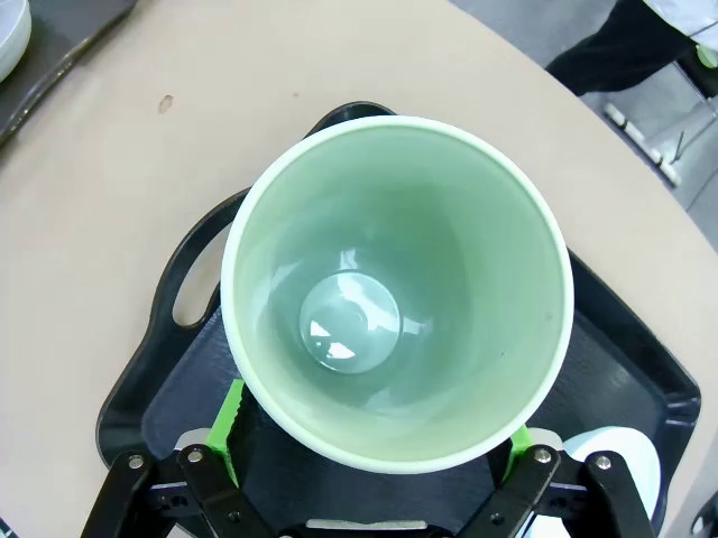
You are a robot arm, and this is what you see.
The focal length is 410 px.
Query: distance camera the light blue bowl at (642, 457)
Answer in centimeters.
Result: 21.1
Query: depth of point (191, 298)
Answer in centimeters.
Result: 24.2
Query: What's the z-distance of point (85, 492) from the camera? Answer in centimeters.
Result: 20.9
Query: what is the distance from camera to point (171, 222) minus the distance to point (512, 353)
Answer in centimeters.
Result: 13.9
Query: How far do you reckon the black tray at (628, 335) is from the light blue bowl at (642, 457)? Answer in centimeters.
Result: 9.7
